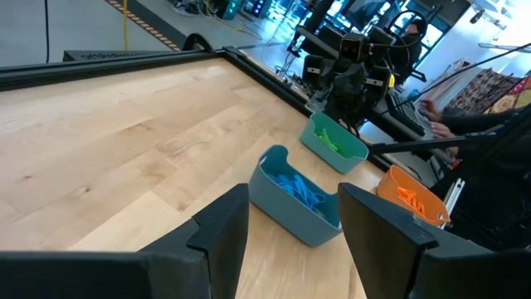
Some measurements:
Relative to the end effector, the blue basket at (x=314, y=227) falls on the right.
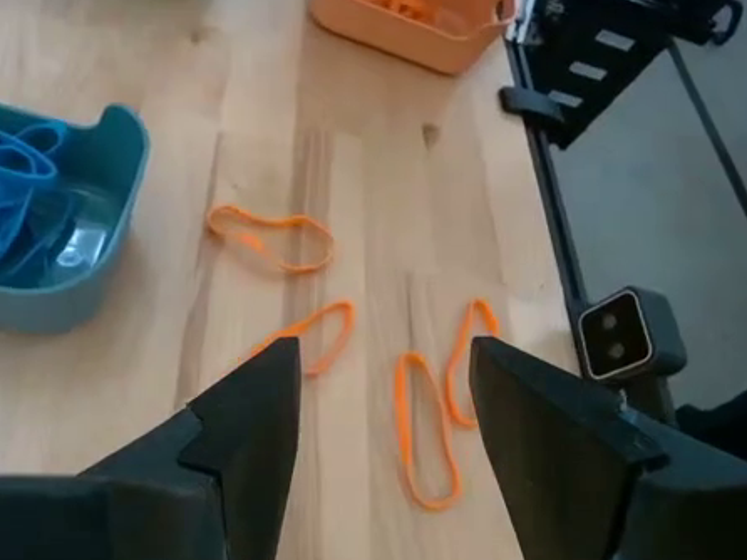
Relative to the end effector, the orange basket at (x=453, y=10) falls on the right.
